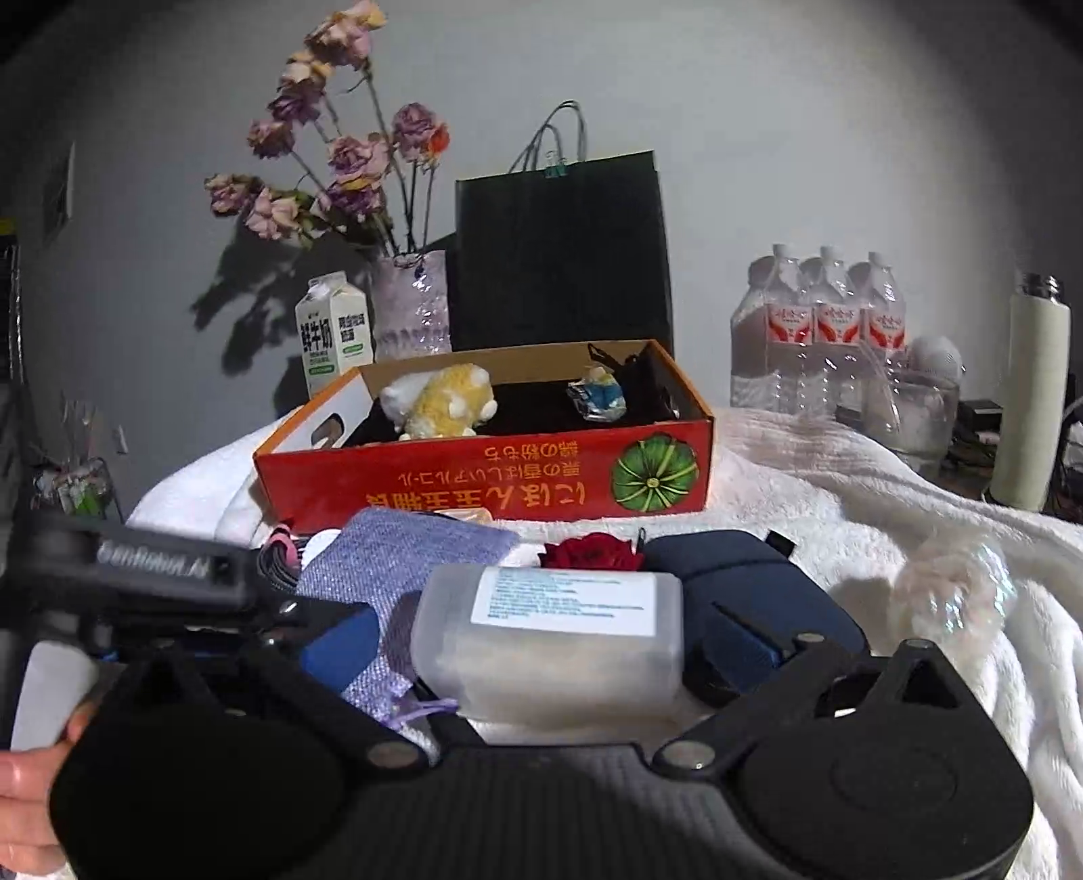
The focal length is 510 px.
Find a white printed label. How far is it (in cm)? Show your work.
Pixel: (550, 600)
Edge pixels: (476, 597), (655, 605)
Span in the image = √((655 − 476)² + (605 − 597)²) = 179 px
True span ≈ 5.7 cm
Depth = focal length × true span ÷ span in the image = 510 × 5.7 ÷ 179 = 16.2 cm
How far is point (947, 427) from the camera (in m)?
0.28
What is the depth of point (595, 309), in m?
0.53
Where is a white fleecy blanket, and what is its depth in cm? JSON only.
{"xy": [825, 487], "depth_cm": 30.0}
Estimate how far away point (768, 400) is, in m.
0.60
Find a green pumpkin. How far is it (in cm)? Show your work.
Pixel: (656, 472)
Edge pixels: (612, 490), (695, 458)
Span in the image = √((695 − 612)² + (490 − 458)²) = 89 px
True span ≈ 5.8 cm
Depth = focal length × true span ÷ span in the image = 510 × 5.8 ÷ 89 = 33.2 cm
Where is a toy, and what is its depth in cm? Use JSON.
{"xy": [457, 401], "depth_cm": 41.0}
